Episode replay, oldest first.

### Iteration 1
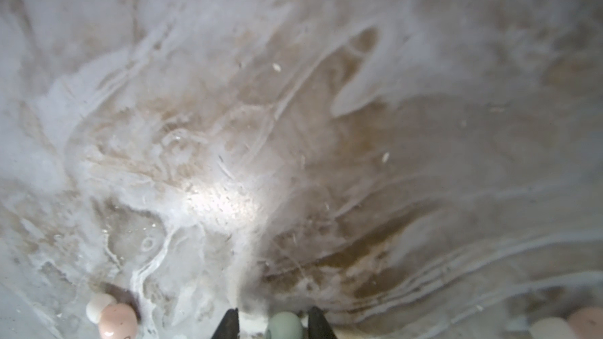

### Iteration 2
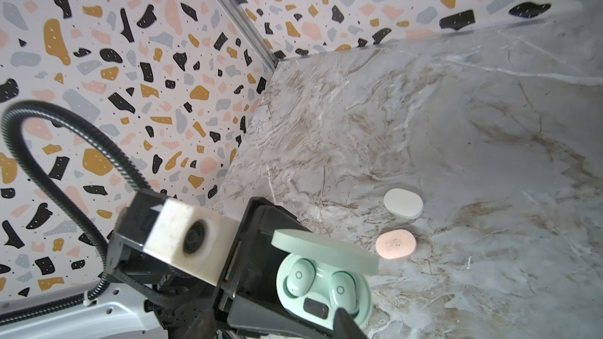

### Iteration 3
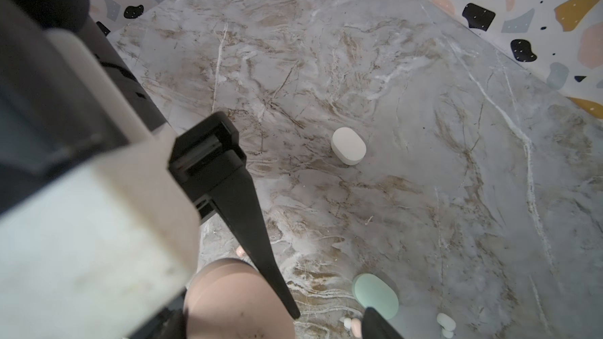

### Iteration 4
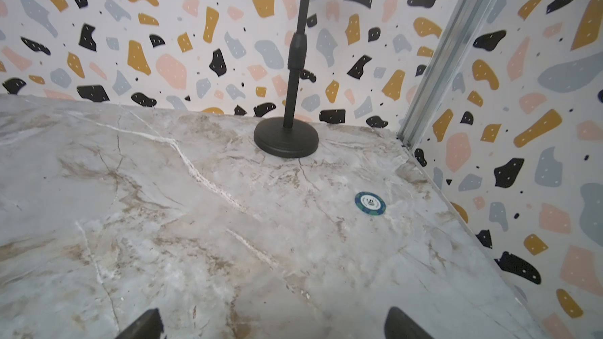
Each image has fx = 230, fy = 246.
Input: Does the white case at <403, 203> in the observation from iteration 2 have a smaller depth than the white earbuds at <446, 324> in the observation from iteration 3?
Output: no
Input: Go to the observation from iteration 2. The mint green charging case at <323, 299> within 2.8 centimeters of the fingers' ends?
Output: no
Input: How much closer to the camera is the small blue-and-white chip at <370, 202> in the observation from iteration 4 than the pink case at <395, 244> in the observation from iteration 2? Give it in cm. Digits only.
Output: 5.4
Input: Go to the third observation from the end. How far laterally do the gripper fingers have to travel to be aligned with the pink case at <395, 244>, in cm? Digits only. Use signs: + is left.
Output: -19.8
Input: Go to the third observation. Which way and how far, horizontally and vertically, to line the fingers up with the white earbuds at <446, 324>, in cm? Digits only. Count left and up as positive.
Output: [-22.8, -19.0]
